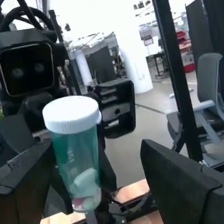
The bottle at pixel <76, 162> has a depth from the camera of 11 centimeters.
